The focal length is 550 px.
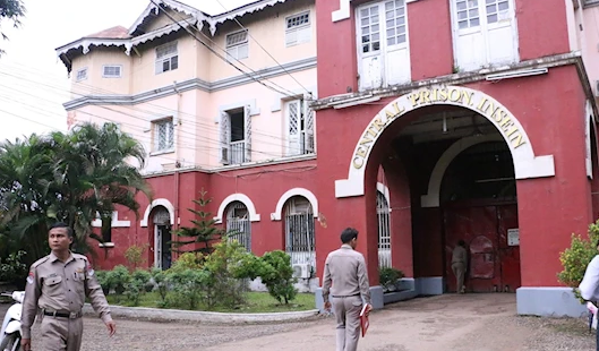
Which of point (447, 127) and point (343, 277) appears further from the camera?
point (447, 127)

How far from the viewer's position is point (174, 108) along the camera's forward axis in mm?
20116

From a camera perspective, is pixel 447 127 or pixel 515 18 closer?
pixel 515 18

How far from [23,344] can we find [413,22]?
378 inches

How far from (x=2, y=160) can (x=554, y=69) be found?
1372cm

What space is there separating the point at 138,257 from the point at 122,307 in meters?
5.40

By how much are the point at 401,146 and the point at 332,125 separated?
3075 mm

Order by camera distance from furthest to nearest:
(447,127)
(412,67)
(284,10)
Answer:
(284,10) > (447,127) > (412,67)

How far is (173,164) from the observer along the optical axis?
1975 centimetres

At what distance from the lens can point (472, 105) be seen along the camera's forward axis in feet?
35.3

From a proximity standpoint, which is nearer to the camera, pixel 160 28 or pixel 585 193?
pixel 585 193

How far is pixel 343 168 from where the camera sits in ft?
39.8

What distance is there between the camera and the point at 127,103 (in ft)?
70.8

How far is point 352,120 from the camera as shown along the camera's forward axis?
1217 cm

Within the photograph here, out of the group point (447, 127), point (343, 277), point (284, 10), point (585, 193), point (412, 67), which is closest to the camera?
point (343, 277)

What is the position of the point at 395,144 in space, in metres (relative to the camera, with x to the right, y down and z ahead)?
(2.56, -0.83, 14.51)

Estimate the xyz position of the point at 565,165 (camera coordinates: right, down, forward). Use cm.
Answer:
(479, -17, 973)

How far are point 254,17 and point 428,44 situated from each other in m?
9.27

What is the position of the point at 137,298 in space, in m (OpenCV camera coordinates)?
(-3.97, 3.02, 13.51)

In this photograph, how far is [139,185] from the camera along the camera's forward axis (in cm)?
1560

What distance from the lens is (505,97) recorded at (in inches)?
414

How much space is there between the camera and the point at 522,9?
10555mm

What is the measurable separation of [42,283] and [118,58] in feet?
59.8
